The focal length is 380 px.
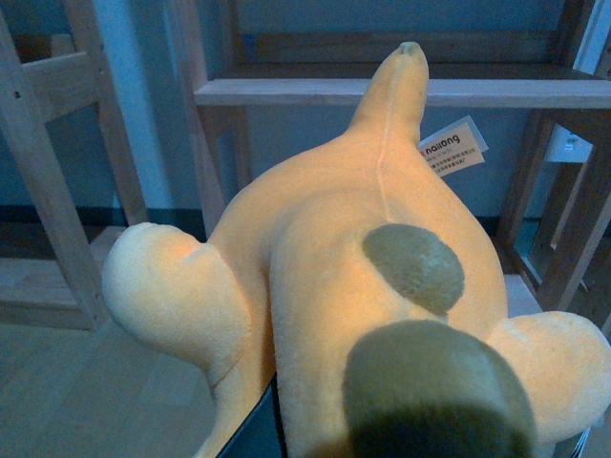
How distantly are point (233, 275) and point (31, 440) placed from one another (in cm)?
74.2

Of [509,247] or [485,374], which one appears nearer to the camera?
[485,374]

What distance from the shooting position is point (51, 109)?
656 mm

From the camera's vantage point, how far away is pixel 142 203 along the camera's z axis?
942mm

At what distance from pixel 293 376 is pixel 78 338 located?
885mm

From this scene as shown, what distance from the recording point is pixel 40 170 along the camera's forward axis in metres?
0.642

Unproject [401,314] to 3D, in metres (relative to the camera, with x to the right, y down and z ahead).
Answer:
(0.016, 0.013, 0.063)

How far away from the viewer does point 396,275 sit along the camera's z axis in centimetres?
6.6

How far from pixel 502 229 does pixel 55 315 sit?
1073 millimetres

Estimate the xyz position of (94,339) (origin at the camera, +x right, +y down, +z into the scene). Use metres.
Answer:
(-0.443, 0.224, 0.791)

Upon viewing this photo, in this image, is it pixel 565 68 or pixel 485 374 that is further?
pixel 565 68

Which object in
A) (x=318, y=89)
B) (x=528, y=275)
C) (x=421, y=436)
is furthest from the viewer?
(x=528, y=275)

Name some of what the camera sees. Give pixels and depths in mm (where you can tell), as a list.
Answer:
- paper tag (453, 147)
- bare shelf board (286, 93)
- plush toy (363, 239): 73 mm

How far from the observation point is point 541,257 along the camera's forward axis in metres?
0.907

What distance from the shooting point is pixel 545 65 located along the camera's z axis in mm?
701

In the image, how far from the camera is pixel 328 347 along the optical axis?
0.209 ft

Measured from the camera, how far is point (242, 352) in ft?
0.393

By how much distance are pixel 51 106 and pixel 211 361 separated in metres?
0.725
